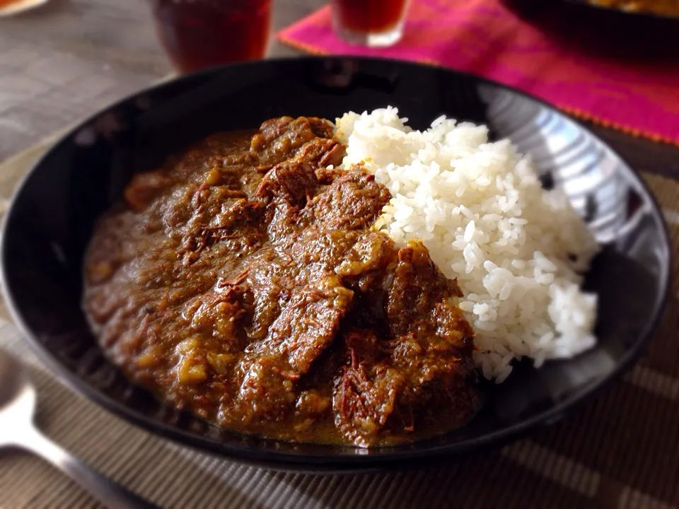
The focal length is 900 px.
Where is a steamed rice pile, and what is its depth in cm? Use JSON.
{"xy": [483, 232], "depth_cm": 30.6}
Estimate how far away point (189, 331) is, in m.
0.280
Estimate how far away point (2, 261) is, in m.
0.272
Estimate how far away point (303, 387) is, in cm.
27.1
